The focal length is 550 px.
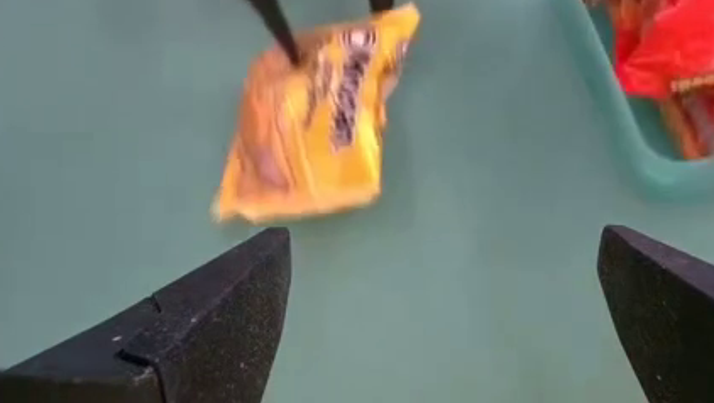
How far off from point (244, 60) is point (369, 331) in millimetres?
222

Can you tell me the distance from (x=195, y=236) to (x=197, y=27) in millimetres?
178

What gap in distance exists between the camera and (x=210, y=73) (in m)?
0.417

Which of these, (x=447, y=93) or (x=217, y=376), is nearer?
(x=217, y=376)

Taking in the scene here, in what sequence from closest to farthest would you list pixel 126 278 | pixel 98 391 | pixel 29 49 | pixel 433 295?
1. pixel 98 391
2. pixel 433 295
3. pixel 126 278
4. pixel 29 49

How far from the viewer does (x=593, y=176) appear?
0.301 meters

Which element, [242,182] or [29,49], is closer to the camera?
[242,182]

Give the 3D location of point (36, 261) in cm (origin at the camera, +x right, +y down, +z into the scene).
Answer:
(-21.5, 4.0, 39.4)

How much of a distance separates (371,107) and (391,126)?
44 millimetres

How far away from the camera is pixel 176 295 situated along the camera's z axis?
78 millimetres

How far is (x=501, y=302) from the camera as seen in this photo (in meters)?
0.294

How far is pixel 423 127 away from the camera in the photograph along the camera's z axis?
1.134 feet

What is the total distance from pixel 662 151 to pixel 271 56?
0.237 meters

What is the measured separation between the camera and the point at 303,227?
0.345 metres

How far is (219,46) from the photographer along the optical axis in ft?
1.397

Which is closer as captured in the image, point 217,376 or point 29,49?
point 217,376

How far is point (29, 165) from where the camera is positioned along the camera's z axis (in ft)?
1.416

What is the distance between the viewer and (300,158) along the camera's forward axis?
31.9cm

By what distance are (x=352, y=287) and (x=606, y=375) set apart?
0.141 meters

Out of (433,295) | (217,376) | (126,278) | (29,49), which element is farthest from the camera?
(29,49)

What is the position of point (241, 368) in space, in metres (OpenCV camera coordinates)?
(-0.017, 0.024, 0.084)

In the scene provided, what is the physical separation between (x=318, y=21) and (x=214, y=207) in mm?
156

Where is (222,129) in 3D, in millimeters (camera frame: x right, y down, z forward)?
(-92, -51, 392)
